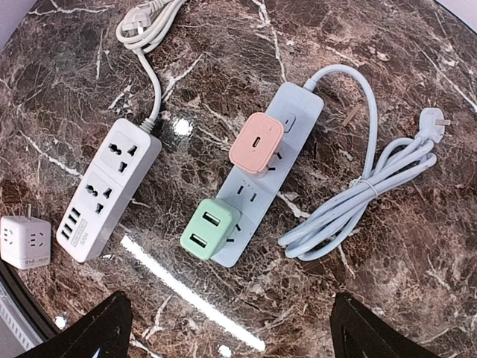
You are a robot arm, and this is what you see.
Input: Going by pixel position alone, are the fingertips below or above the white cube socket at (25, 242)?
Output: Below.
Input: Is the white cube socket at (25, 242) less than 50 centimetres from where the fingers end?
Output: Yep.
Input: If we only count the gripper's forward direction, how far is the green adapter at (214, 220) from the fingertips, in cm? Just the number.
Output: 8.4
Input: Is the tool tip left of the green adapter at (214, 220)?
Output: Nope.
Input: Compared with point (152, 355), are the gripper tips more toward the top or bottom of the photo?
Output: Top.
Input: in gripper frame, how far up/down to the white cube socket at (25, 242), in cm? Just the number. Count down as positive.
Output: 7.7
